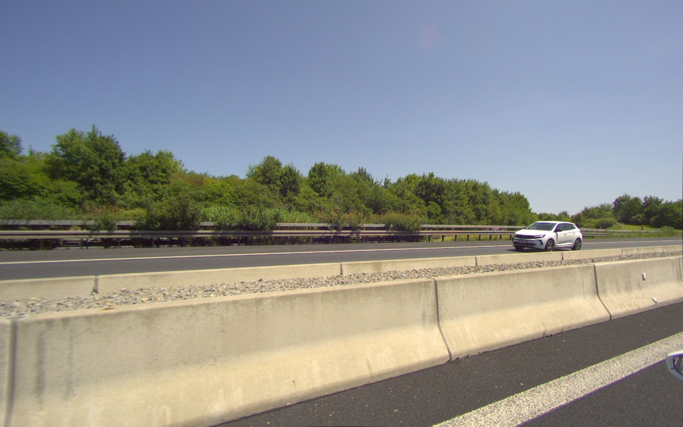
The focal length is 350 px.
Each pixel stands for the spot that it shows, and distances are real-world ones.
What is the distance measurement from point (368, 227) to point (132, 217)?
1299 cm

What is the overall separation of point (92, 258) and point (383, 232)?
17.4 m

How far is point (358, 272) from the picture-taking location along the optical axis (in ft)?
19.5

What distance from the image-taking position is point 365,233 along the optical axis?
24.3 metres

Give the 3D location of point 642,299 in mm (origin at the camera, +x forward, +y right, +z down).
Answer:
(6148, 5243, 1409)

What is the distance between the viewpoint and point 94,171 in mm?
34991

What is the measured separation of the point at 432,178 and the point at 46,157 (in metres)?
58.2

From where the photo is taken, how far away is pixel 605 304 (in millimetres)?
5556

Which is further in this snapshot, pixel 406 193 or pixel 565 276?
pixel 406 193

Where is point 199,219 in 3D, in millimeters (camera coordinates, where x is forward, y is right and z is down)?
(17480, -7211, 138)

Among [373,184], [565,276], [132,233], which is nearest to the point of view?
[565,276]

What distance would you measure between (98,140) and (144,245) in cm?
2856

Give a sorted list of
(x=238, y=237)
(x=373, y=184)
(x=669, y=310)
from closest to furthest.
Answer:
(x=669, y=310) → (x=238, y=237) → (x=373, y=184)

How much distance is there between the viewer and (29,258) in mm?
10723

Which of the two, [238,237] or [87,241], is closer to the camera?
[87,241]

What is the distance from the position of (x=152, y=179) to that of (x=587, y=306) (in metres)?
42.7

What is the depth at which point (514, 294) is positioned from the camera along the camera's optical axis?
4.59 meters

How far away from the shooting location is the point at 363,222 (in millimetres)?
22121

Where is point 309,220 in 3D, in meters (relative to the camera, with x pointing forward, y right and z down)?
(20.96, -2.05, 0.25)

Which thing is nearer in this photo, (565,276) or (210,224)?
(565,276)

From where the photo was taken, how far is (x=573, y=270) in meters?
5.37

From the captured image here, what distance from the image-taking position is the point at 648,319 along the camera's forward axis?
535 cm

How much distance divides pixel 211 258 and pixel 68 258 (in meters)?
4.17
